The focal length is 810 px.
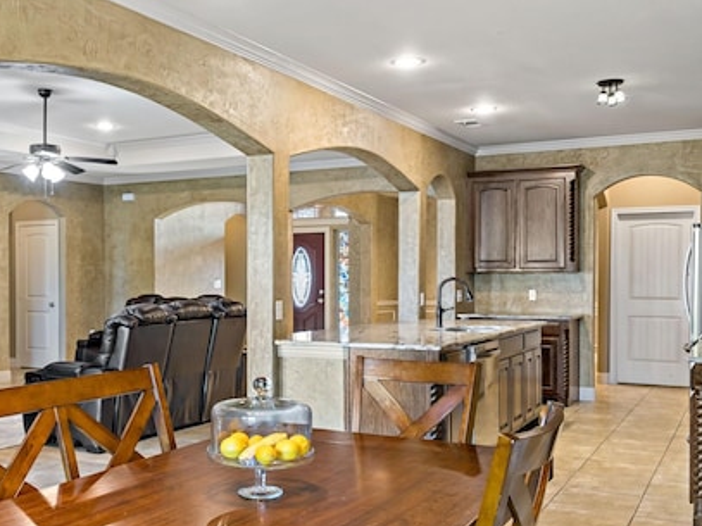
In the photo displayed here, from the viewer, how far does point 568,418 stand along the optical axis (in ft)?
23.7

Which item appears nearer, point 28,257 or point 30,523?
point 30,523

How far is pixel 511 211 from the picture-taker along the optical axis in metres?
8.05

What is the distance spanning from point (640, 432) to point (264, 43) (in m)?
4.33

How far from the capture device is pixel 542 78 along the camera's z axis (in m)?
5.58

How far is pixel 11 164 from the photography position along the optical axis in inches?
344

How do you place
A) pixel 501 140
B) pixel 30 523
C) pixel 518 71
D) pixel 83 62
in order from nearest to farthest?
pixel 30 523, pixel 83 62, pixel 518 71, pixel 501 140

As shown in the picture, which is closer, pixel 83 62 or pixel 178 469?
pixel 178 469

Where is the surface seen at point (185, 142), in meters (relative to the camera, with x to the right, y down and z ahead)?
(-1.78, -1.30, 8.61)

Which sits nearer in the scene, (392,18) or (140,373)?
(140,373)

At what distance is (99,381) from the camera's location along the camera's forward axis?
88.0 inches

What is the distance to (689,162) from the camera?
25.3 feet

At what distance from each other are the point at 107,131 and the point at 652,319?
6278mm

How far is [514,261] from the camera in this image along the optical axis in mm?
8024

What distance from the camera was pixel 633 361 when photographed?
9468 mm

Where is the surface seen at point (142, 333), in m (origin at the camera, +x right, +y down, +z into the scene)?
(-1.46, 0.49, 5.54)

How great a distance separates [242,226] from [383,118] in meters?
6.75

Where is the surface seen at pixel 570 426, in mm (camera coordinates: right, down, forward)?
(1784, 1346, 6792)

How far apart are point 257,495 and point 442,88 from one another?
4.45 metres

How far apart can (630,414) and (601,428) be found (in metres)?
0.82

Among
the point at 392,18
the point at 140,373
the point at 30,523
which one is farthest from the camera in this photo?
the point at 392,18

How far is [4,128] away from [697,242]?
627 cm

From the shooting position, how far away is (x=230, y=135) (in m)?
4.60
